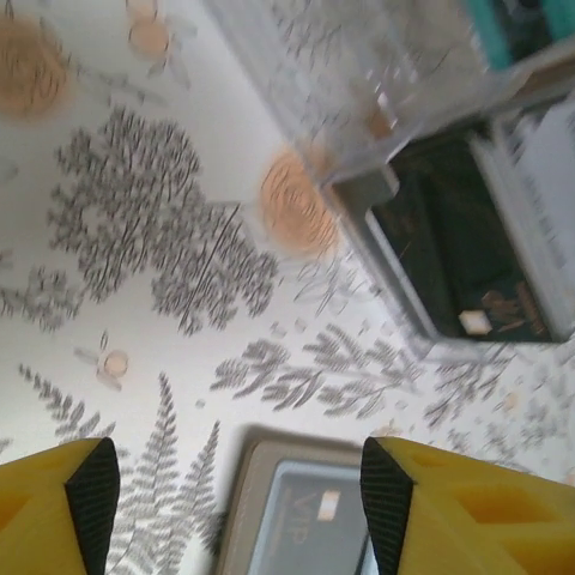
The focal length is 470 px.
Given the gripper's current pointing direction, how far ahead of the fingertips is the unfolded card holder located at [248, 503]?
4.8 centimetres.

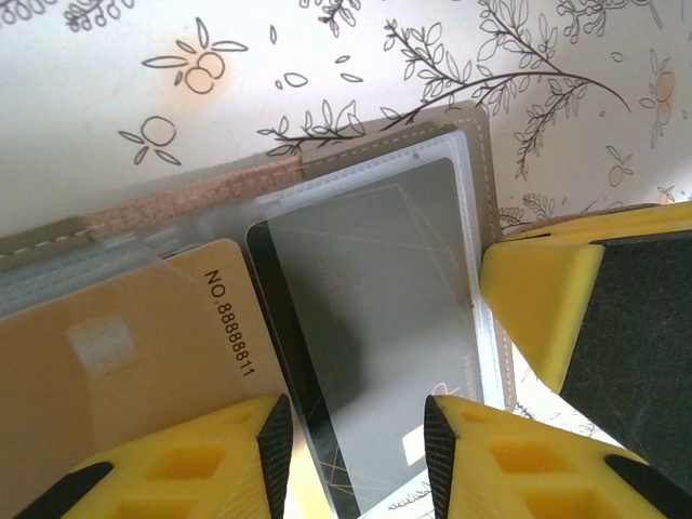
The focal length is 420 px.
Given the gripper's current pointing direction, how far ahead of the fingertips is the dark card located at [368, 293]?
1.9 centimetres.

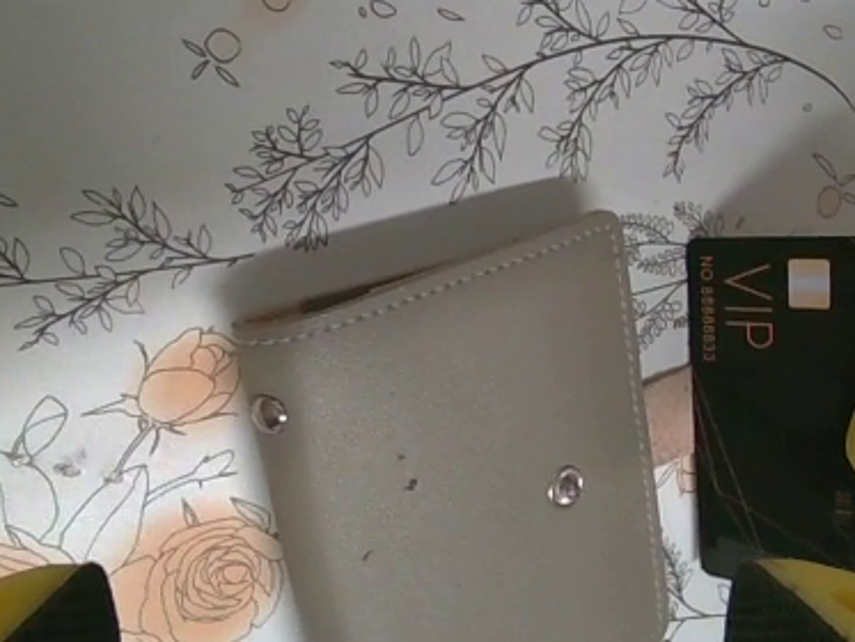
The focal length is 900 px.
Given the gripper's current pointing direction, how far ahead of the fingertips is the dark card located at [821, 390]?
9.6 centimetres.

